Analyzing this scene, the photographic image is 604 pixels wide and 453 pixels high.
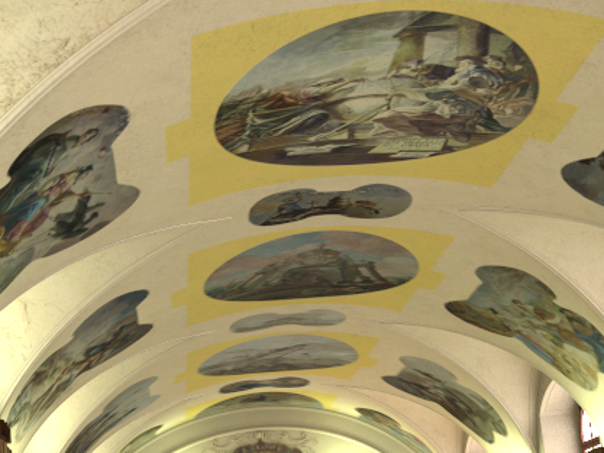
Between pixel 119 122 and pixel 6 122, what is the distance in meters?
1.86

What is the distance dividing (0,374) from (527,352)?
33.3 ft

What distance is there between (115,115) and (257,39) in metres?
1.68

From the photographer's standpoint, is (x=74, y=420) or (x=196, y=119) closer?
(x=196, y=119)

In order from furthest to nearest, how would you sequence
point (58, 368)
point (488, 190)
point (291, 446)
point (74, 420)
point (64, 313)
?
1. point (291, 446)
2. point (74, 420)
3. point (58, 368)
4. point (64, 313)
5. point (488, 190)

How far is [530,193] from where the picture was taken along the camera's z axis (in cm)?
1787

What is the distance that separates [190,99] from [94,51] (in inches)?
89.7

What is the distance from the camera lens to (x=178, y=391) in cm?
3187

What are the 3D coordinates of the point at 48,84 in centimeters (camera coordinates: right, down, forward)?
(-228, -127, 1189)

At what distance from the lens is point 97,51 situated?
38.8 ft

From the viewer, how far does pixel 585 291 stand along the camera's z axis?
20.5 m

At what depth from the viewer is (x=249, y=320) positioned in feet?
85.9

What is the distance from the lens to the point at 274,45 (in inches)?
525

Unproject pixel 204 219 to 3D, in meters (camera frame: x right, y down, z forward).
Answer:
(-1.37, -0.09, 18.46)

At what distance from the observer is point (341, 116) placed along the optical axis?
51.5 feet

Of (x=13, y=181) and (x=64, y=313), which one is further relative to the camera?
(x=64, y=313)

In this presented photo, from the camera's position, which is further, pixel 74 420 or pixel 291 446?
pixel 291 446

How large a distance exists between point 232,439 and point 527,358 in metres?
14.7

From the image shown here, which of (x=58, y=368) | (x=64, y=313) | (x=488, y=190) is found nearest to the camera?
(x=488, y=190)

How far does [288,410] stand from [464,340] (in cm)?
1173

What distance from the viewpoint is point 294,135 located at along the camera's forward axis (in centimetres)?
1607

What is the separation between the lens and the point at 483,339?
25.4m

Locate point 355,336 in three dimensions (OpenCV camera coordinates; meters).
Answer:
(1.18, 2.43, 28.20)
